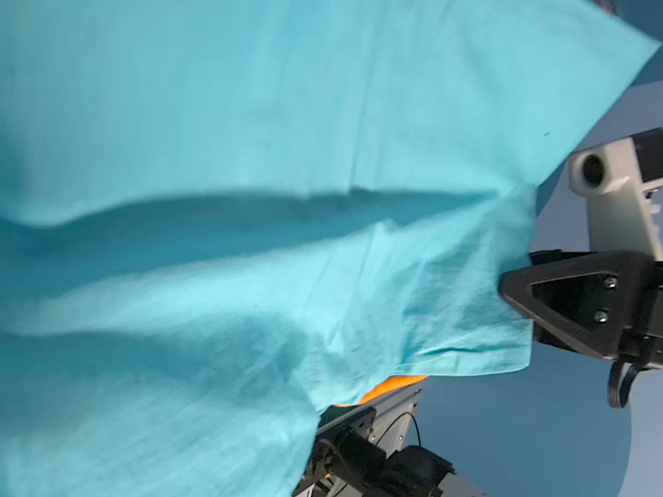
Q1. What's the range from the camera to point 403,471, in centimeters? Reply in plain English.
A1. Point 403,471 has a depth from the camera of 55.1 cm.

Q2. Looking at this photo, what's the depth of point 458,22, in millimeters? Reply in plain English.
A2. Point 458,22 appears at a camera distance of 172 mm.

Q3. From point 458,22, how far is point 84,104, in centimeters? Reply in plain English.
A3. Going straight from point 458,22 to point 84,104 covers 13.6 cm.

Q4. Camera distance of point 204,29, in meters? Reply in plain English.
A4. Point 204,29 appears at a camera distance of 0.106 m.

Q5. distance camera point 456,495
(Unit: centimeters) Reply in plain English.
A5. From the lens, point 456,495 is about 52.1 cm away.

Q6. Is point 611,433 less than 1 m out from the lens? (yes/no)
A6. Yes

